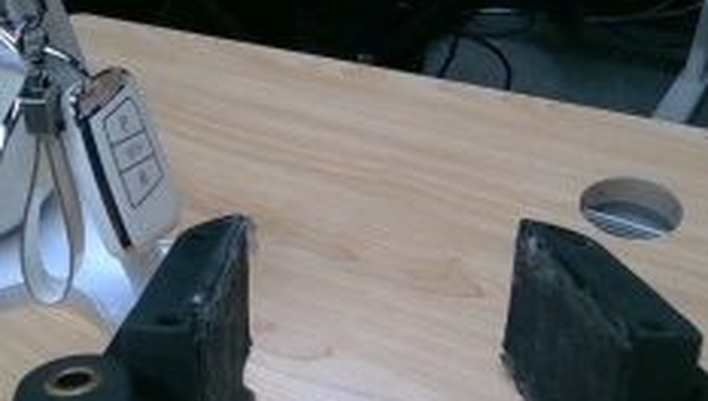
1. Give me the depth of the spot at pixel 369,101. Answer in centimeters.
Approximately 45.5 centimeters.
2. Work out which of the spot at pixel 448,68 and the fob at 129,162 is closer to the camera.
The fob at 129,162, by the look of it.
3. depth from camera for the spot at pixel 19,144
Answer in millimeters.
It's about 324 millimeters away.
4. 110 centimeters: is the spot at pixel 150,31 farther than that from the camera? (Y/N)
N
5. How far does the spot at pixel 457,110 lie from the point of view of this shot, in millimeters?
That's 434 millimeters.
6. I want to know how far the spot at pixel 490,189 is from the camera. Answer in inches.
Approximately 14.6 inches.
